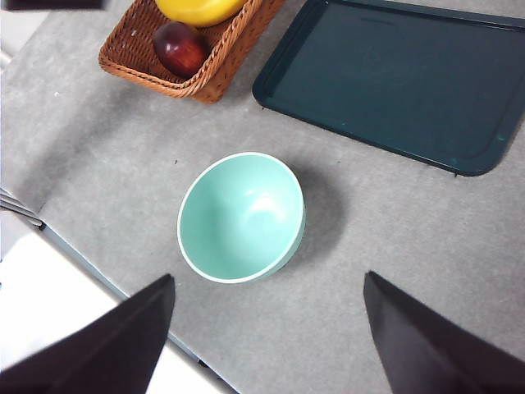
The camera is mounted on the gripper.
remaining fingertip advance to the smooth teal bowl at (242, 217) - 24.2 cm
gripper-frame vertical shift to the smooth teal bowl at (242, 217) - Down: 8.6 cm
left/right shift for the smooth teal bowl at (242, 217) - Left: 2.8 cm
